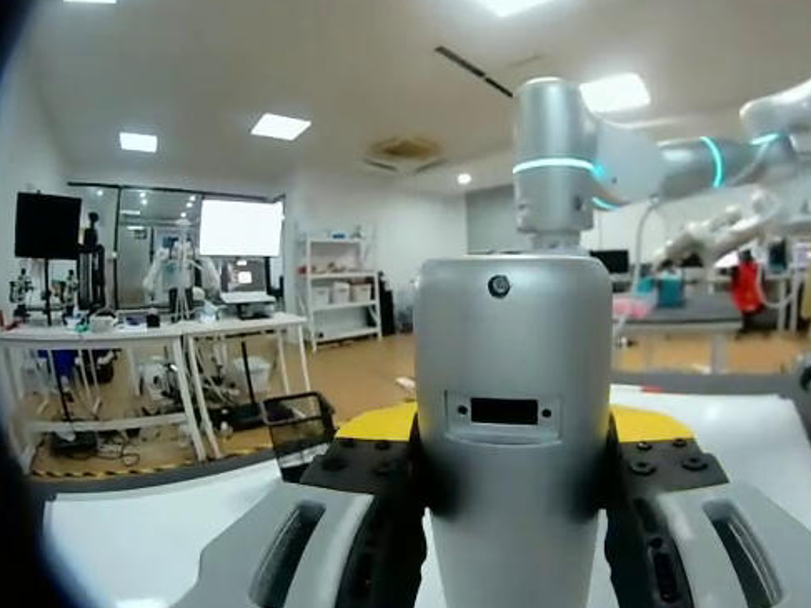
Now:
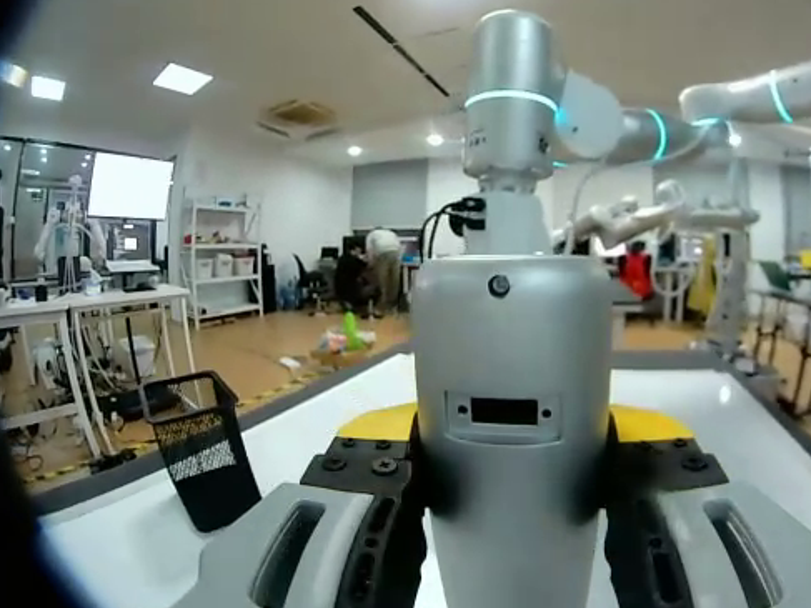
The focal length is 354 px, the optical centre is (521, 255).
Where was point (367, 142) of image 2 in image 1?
[476, 170]
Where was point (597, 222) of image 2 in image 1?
[694, 239]
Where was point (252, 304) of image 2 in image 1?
[370, 327]
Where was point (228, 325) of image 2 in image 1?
[346, 347]
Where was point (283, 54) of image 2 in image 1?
[378, 96]
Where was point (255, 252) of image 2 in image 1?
[372, 279]
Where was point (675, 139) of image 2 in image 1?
[734, 162]
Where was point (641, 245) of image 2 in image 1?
[750, 255]
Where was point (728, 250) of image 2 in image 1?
out of view
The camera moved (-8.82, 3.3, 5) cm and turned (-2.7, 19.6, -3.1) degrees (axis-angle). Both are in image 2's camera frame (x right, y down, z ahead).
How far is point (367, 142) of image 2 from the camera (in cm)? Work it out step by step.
Match in image 1: (476, 170)
Lens distortion: too large to triangulate
Depth by eye ≈ 462.5 cm
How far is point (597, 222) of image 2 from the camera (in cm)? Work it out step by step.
Match in image 1: (694, 239)
Lens distortion: too large to triangulate
Depth by eye ≈ 162.2 cm
